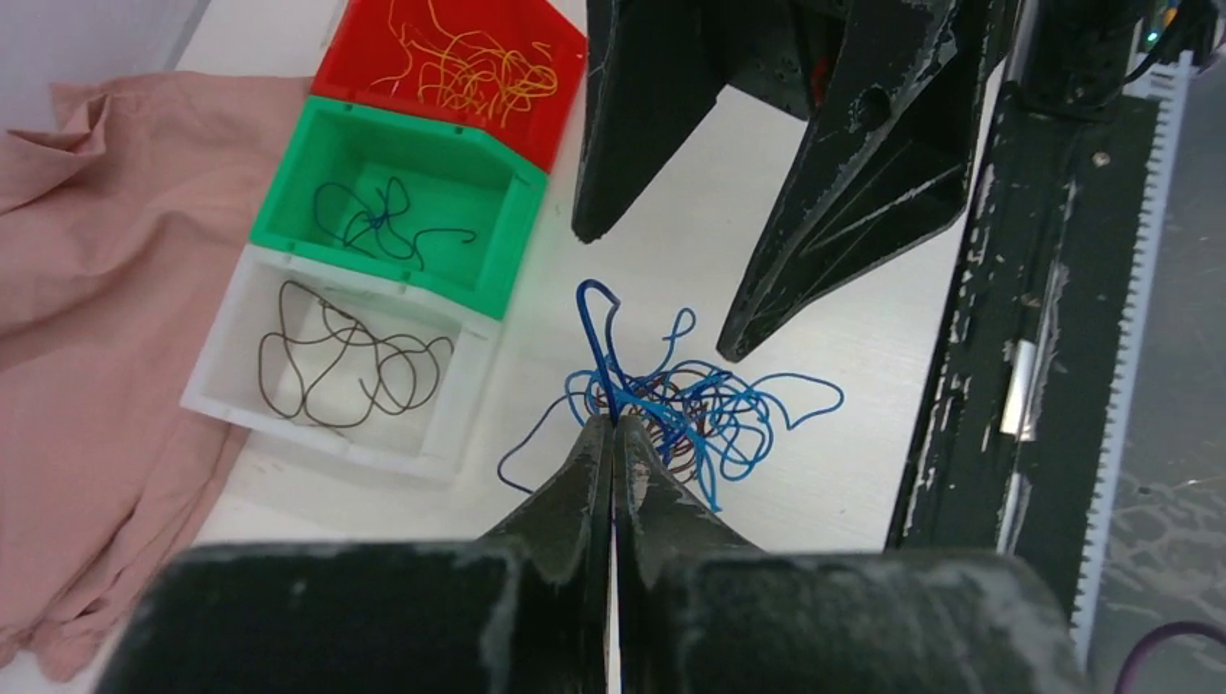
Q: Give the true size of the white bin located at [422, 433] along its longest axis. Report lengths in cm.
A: 18.6
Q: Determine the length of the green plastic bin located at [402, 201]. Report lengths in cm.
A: 18.4
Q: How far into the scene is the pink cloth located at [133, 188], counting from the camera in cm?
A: 53.3
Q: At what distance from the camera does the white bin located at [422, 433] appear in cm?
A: 47.3
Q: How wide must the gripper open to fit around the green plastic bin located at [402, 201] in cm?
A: 11.8
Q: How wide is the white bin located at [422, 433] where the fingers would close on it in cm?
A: 11.9
